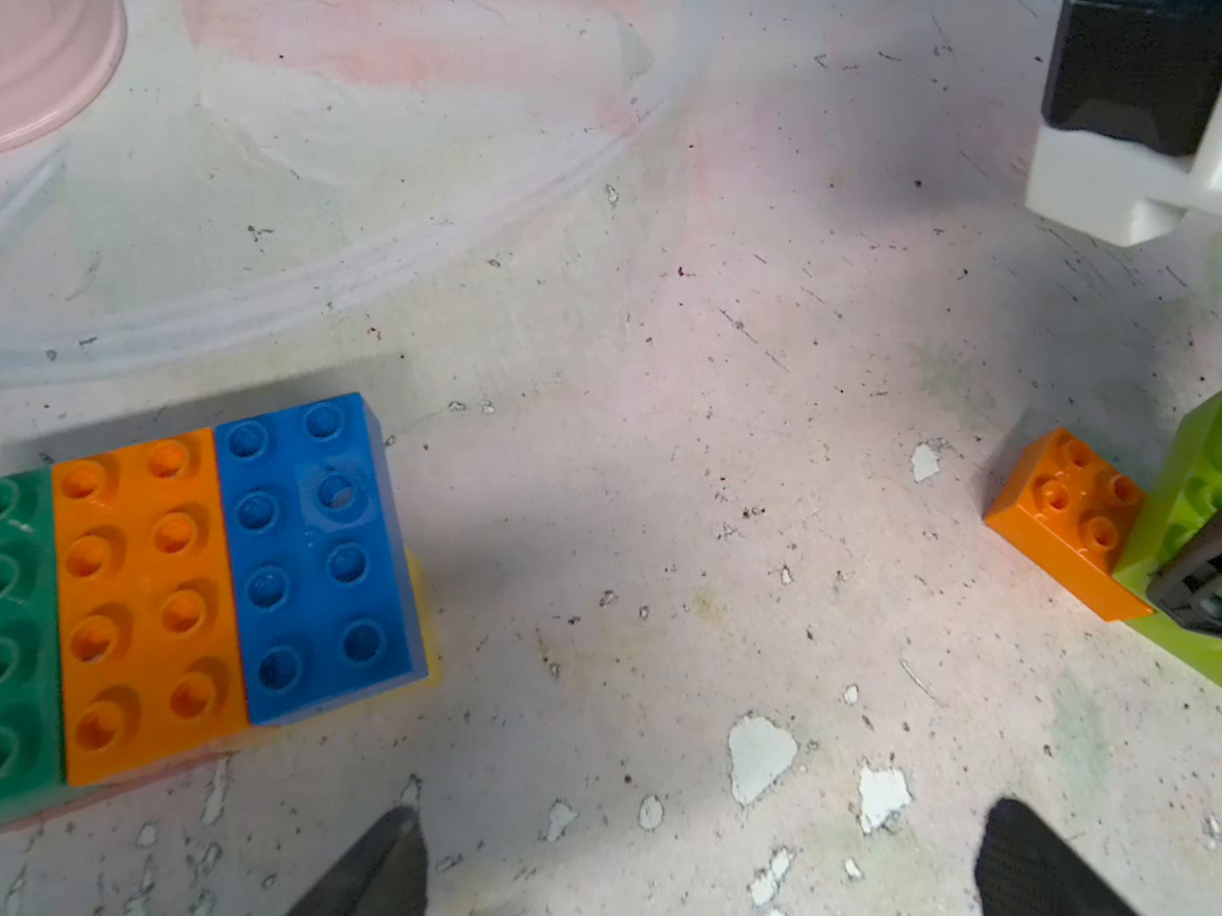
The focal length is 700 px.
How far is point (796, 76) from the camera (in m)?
0.277
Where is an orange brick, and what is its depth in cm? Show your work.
Position in the image: (154, 698)
Edge pixels: (121, 449), (159, 760)
Span in pixels = sqrt((159 - 121)^2 + (760 - 449)^2) = 313 px
Real span: about 6.3 cm
Distance from the camera = focal length * real span / span in pixels = 700 * 6.3 / 313 = 14.1 cm
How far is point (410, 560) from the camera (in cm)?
19.4
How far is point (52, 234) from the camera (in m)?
0.210
